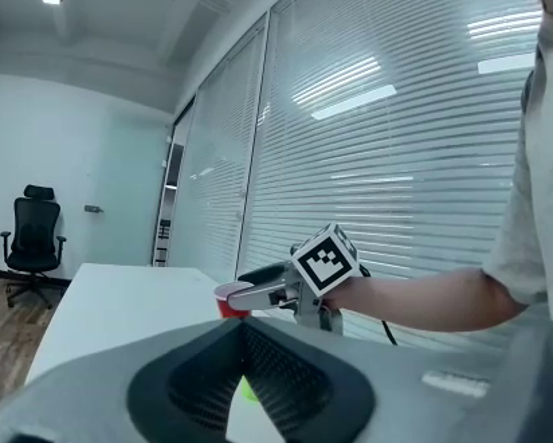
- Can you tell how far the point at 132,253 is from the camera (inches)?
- 87.6 inches
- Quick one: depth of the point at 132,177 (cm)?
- 218.6 centimetres
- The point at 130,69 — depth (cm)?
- 202.5 centimetres
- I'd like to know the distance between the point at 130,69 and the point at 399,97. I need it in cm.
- 342.9 centimetres
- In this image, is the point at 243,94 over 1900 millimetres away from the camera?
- nope
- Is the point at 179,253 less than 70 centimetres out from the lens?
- nope
